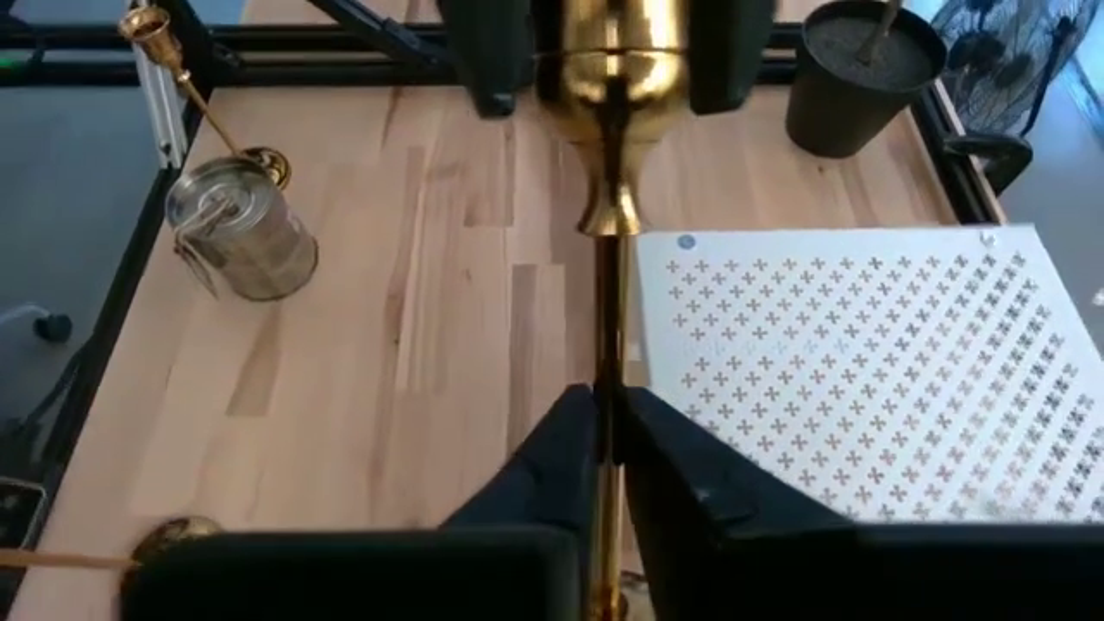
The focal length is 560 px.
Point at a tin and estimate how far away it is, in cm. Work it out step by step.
Position in the image: (244, 238)
Opposite edges: (193, 171), (282, 296)
Apparent size = √((282 - 193)² + (296 - 171)²) = 153 px
Real size ≈ 11.2 cm
Depth = focal length · real size / apparent size = 560 · 11.2 / 153 = 41.0 cm
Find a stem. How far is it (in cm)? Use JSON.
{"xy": [880, 33], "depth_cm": 46.4}
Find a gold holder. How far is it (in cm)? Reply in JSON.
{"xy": [144, 26], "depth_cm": 38.9}
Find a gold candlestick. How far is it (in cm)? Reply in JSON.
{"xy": [614, 76], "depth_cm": 8.1}
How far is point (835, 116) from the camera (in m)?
0.491
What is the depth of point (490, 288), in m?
0.474
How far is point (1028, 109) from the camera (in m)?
1.546
